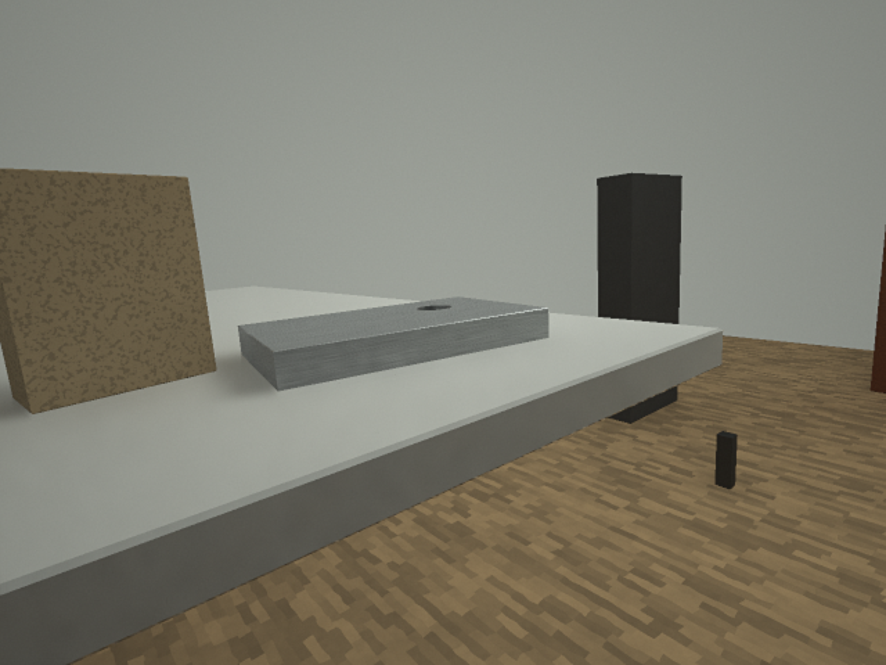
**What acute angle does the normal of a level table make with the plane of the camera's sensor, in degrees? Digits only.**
10

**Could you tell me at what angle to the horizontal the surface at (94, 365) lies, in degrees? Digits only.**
90

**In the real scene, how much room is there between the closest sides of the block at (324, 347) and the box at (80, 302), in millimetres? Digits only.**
23

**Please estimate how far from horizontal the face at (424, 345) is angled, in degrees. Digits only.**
90

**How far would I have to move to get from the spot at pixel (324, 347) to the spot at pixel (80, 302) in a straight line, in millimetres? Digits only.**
137

